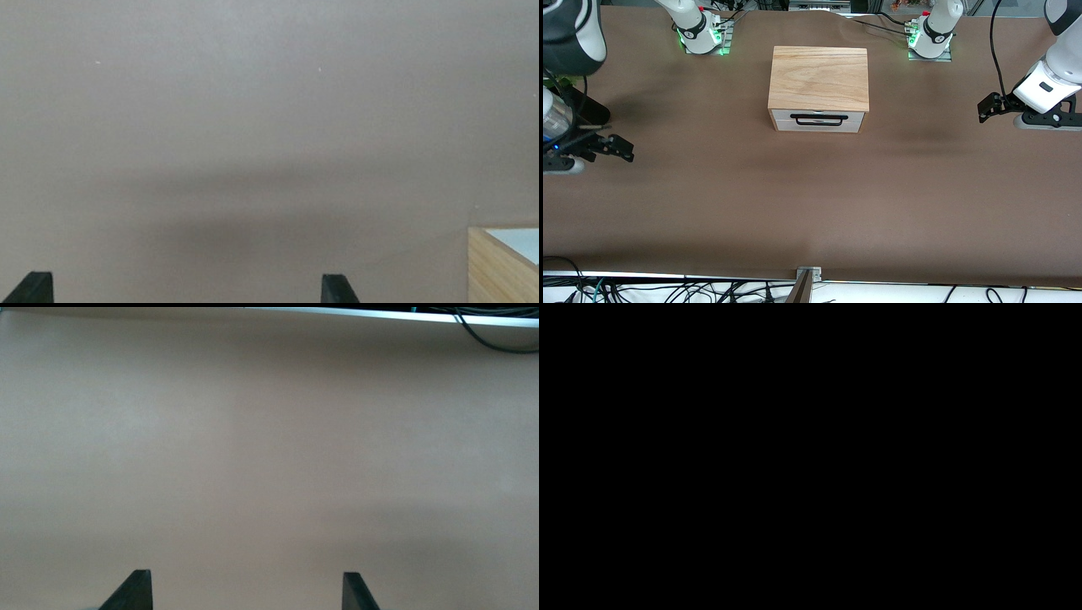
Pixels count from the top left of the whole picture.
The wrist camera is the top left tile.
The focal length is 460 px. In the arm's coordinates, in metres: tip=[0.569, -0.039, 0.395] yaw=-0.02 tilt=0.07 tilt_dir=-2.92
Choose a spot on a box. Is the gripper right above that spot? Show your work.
Box: pixel (525, 300)
Going straight down, the gripper lands at: (232, 127)
Offset right in the image ≈ 0.293 m
Offset up in the image ≈ -0.159 m
Image right, in the arm's axes = (cos(yaw), sin(yaw)) = (cos(-0.02), sin(-0.02)) = (1.000, -0.020)
Image up, in the arm's axes = (-sin(yaw), cos(yaw)) = (0.020, 1.000)
Move = offset right * image right + offset up * image up = 0.293 * (1.000, -0.020) + (-0.159) * (0.020, 1.000) = (0.290, -0.165) m
Target = tip + move = (0.569, -0.039) + (0.290, -0.165) = (0.859, -0.204) m
Distance to move = sqrt(0.290^2 + (-0.165)^2) = 0.334 m
Lined up (within 0.02 m)? 0.334 >= 0.02, so no
